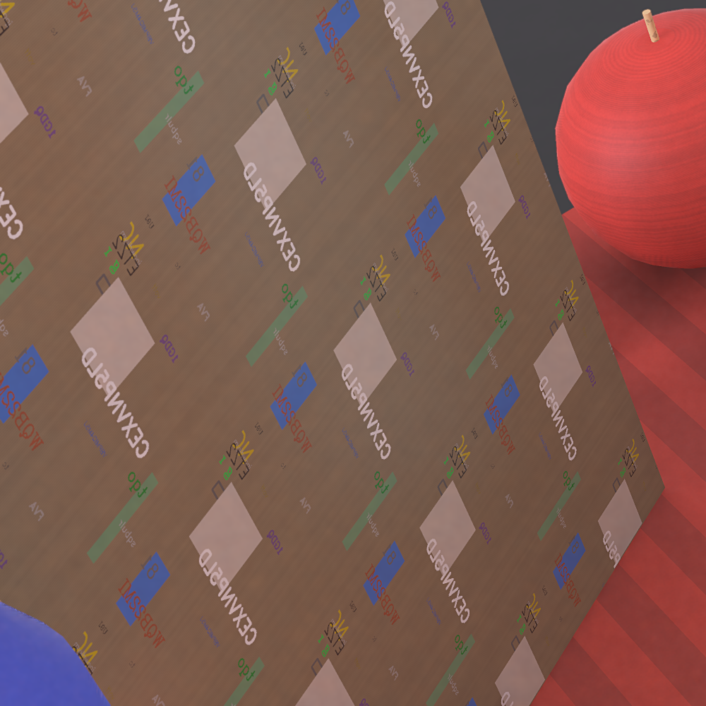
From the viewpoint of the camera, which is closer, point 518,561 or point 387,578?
point 387,578

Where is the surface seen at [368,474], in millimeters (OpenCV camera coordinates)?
(4, 28, 493)

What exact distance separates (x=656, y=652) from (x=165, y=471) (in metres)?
0.179

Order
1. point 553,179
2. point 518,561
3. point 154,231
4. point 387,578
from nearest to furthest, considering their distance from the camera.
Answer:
point 154,231
point 387,578
point 518,561
point 553,179

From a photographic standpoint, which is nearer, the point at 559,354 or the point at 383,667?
the point at 383,667

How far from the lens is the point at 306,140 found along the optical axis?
18.17 inches

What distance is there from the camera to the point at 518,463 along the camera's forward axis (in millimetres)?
543

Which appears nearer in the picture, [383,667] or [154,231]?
[154,231]

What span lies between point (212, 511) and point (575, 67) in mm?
1947

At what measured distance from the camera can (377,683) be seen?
1.658 ft

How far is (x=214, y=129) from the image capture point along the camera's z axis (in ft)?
1.436

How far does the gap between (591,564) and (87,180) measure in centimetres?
22.3

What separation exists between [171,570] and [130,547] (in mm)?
14

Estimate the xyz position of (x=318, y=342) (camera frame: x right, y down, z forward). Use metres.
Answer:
(-0.008, -0.002, 0.473)

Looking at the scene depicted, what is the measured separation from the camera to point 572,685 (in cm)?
56.2

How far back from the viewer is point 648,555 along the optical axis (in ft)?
1.927

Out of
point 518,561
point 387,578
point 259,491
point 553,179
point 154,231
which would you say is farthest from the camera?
point 553,179

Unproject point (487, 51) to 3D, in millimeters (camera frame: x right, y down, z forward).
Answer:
(32, -73, 511)

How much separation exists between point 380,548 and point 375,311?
0.057 m

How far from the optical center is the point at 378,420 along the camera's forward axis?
49.3 centimetres

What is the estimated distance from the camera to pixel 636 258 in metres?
0.663

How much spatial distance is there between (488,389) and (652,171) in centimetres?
13.0

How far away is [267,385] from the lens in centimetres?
46.1
